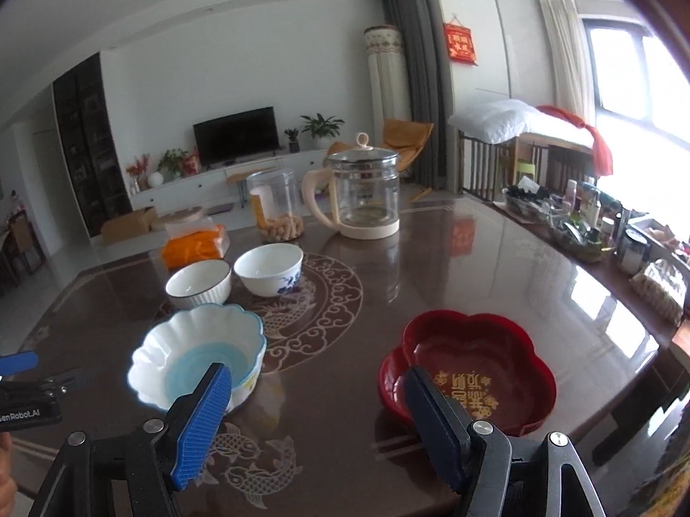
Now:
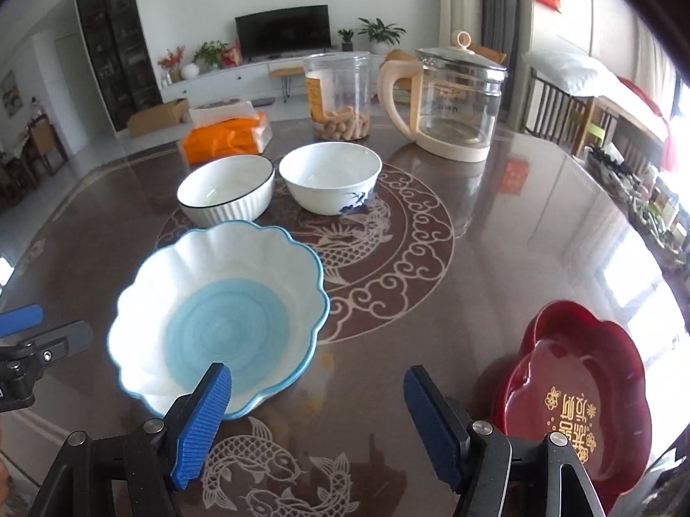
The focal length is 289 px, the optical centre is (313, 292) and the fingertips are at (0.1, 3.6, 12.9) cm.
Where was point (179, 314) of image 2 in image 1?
[174, 366]
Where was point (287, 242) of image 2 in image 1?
[241, 313]
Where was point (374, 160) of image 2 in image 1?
[298, 252]
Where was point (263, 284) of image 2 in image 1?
[228, 343]
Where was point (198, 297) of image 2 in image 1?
[186, 356]
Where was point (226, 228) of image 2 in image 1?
[201, 309]
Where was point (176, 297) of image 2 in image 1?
[170, 356]
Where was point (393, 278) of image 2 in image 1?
[316, 329]
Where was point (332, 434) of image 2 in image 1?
[280, 425]
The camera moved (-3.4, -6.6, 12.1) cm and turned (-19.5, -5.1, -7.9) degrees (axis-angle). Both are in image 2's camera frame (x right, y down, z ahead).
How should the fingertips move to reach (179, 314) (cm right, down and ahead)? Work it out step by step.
Match in image 1: (174, 366)
Lens distortion: too large to triangulate
Depth by eye ≈ 24.4 cm
Right of the camera ≈ -12.3 cm
Down from the camera ≈ 2.0 cm
Offset = (right, down, depth) - fingertips = (-12.3, 2.0, 24.4) - (0.1, 3.6, 12.9) = (-12.4, -1.6, 11.5) cm
If I closed now, would that point be between the fingertips? no
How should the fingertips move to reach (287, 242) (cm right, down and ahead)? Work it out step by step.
Match in image 1: (241, 313)
Lens distortion: small
With the camera's turn undone = (241, 313) rotated by (19.5, 5.1, 7.9) degrees = (270, 205)
Shift in y = 205 - 242 = -37 px
Pixels from centre = 205 - 292 = -87 px
Depth = (focal length · move down - pixels from centre · move ahead) / shift = (289 · (-6.6) - (-87) · 12.1) / (-37) = (-1907.4 - (-1052.7)) / (-37) = -854.7 / (-37) = 23.1 cm
Right of the camera = (x - centre x) · depth / focal length = (287 - 313) · 23.1 / 289 = -2.1 cm
Down from the camera = (y - centre y) · depth / focal length = (242 - 292) · 23.1 / 289 = -4.0 cm
Offset = (right, down, depth) - fingertips = (-2.1, -4.0, 23.1) - (0.1, 3.6, 12.9) = (-2.2, -7.6, 10.2) cm
If I closed now, would that point be between the fingertips? no
